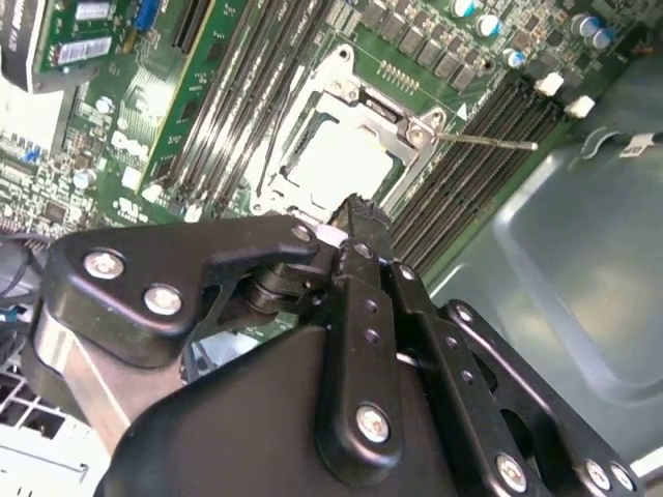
**Which is farther from the spot the photo was taken from, the surface at 68,275 or the surface at 532,200? Answer in a sentence.**
Of the surface at 68,275 and the surface at 532,200, the one with the larger depth is the surface at 532,200.

**Depth ordering question: the surface at 301,234 in front of the surface at 182,461 relative to the camera? Return a boolean.**
false

**Is the surface at 459,470 out past 0.1m from the camera? Return a boolean.**
false

